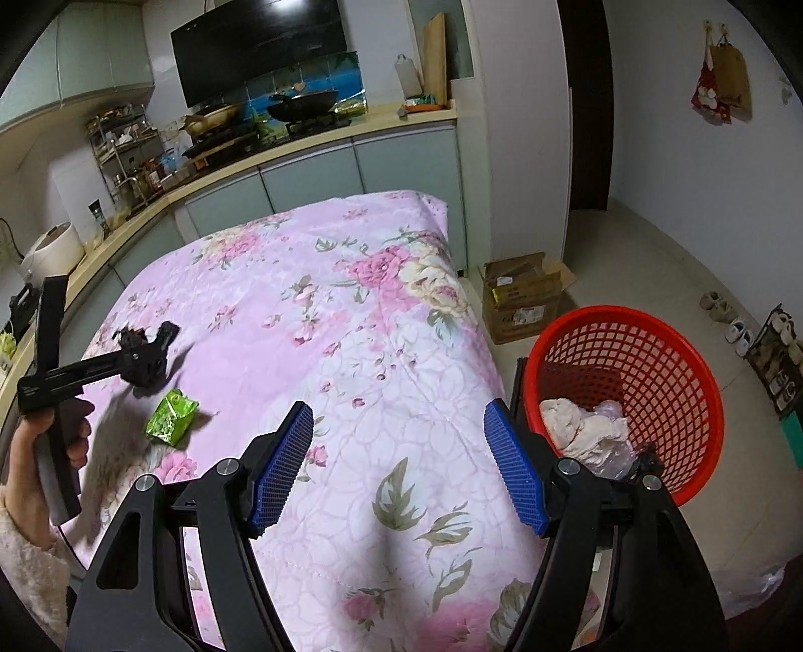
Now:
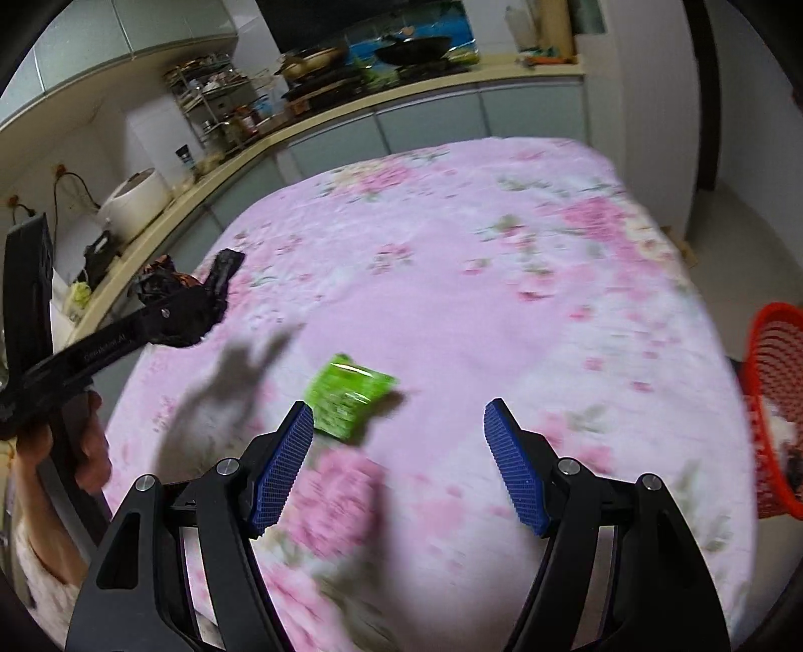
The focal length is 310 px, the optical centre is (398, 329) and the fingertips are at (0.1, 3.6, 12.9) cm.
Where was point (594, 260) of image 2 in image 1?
[355, 305]
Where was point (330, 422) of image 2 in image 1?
[164, 433]
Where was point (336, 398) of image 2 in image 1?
[168, 417]
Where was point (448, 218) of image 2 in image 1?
[267, 282]
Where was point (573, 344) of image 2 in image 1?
[317, 373]
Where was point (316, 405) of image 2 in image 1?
[157, 423]
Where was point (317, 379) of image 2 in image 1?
[160, 406]
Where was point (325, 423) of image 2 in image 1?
[162, 434]
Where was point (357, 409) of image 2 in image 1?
[177, 424]
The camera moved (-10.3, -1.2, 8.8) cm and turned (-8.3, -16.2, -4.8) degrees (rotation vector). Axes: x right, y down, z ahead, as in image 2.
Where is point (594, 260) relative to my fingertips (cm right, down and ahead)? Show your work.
Same point in image 1: (355, 305)
Lens distortion: too large to triangulate
Depth ≈ 19.5 cm
Right of the camera ≈ 14.8 cm
Down from the camera ≈ -5.2 cm
From the fingertips = (right, down, depth) - fingertips = (14.8, -5.2, 19.5) - (0.1, 3.6, 12.9) = (14.7, -8.8, 6.6) cm
If I closed now, would that point be between the fingertips? no
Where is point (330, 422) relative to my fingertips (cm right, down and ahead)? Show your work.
Same point in image 1: (164, 433)
Lens distortion: too large to triangulate
Depth ≈ 16.8 cm
Right of the camera ≈ -3.9 cm
Down from the camera ≈ 5.3 cm
From the fingertips = (right, down, depth) - fingertips = (-3.9, 5.3, 16.8) - (0.1, 3.6, 12.9) = (-4.0, 1.7, 3.9) cm
If I closed now, would that point be between the fingertips? no
